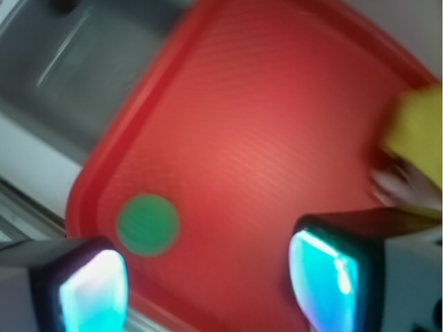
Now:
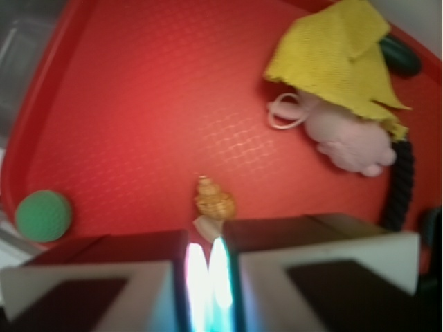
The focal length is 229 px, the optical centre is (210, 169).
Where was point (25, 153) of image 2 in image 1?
[110, 167]
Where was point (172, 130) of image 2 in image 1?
[276, 177]
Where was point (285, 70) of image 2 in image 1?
[408, 148]
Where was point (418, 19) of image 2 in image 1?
out of view
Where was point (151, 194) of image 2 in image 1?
[242, 239]
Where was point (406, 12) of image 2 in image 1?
out of view
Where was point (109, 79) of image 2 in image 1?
[219, 109]
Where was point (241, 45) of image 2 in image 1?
[356, 106]
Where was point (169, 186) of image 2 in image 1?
[263, 235]
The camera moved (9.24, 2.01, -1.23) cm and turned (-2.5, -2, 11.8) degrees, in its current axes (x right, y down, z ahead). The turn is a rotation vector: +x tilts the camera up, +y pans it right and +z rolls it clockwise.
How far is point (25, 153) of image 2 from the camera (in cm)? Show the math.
Same point in image 1: (110, 167)
Lens distortion: too large to triangulate
Estimated depth ≈ 18.9 cm
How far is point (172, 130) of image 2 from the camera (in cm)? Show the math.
Same point in image 1: (276, 177)
Lens distortion: small
Corrected for the turn = (276, 177) rotated by (2.5, 2, -11.8) degrees = (284, 152)
Parallax in x = 284 − 172 = 112 px
Pixels from centre = 284 − 210 = 74 px
Depth = (focal length × move right − pixels from centre × move ahead) ÷ parallax = (229 × 9.24 − 74 × (-1.23)) ÷ 112 = (2115.96 − (-91.02)) ÷ 112 = 2206.98 ÷ 112 = 19.7 cm
